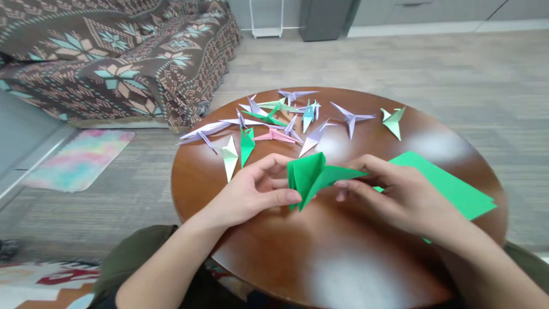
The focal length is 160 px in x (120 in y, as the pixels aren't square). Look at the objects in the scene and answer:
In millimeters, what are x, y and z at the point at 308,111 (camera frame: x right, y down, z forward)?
(74, -125, 371)

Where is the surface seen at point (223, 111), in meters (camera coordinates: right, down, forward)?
(-0.136, -0.151, 0.426)

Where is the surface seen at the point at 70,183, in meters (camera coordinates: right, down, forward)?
(-1.367, 0.256, 0.990)

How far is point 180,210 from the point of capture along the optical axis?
25.9cm

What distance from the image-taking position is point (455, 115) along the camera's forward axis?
1587mm

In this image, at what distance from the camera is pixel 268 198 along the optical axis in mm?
153

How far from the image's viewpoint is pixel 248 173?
0.596ft

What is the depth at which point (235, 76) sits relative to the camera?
1817 millimetres

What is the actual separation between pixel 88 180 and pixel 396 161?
164.1 cm

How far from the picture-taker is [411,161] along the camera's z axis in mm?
323

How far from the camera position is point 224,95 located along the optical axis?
1.630 m

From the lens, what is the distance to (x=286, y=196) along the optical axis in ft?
0.495

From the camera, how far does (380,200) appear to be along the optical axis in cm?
17.1
